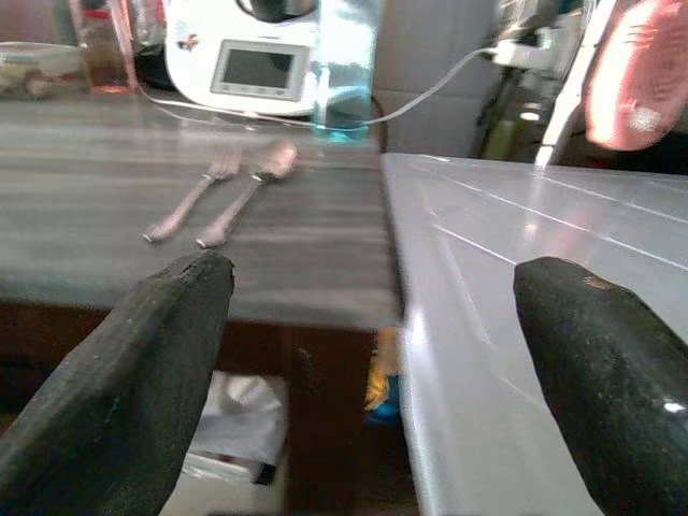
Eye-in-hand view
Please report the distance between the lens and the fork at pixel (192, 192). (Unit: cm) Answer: 35.0 cm
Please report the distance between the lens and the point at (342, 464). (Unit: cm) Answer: 34.9 cm
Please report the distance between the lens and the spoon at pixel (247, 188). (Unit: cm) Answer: 37.2 cm
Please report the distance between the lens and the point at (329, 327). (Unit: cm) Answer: 24.6 cm
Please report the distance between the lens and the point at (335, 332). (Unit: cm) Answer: 24.9 cm
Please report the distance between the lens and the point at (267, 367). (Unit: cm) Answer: 28.9 cm
